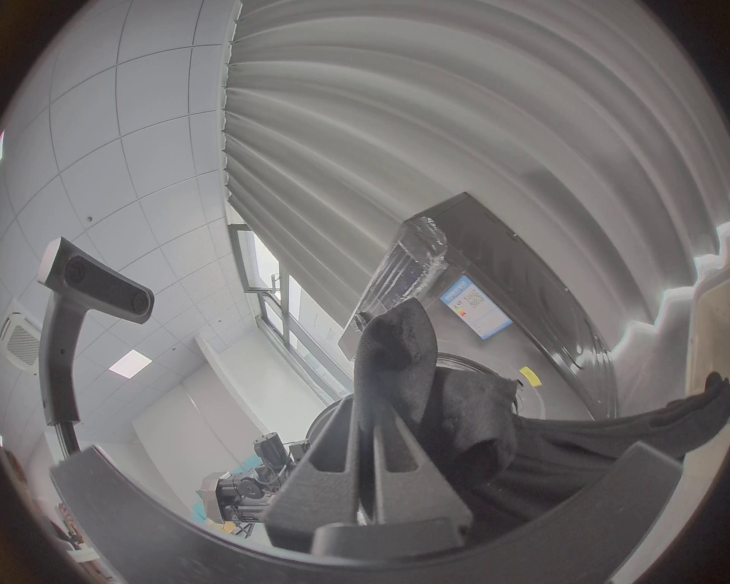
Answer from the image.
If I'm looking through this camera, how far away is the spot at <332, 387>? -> about 348.1 centimeters
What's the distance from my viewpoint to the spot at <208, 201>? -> about 163.8 centimeters
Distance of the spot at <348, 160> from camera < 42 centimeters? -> nope
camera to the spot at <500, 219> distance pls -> about 51.3 centimeters
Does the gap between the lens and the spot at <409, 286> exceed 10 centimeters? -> yep
